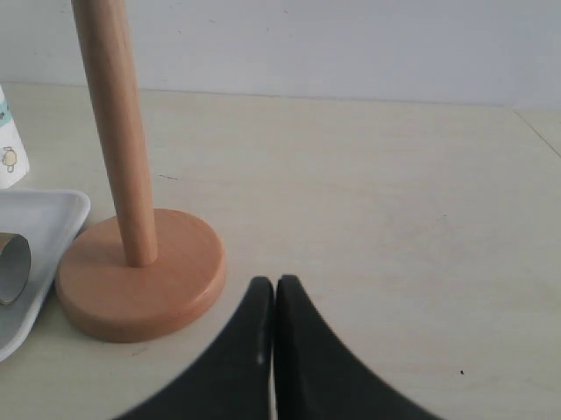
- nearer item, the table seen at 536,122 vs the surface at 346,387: surface at 346,387
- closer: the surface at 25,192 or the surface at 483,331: surface at 483,331
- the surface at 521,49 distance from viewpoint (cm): 61
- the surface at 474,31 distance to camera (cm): 60
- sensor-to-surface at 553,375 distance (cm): 30
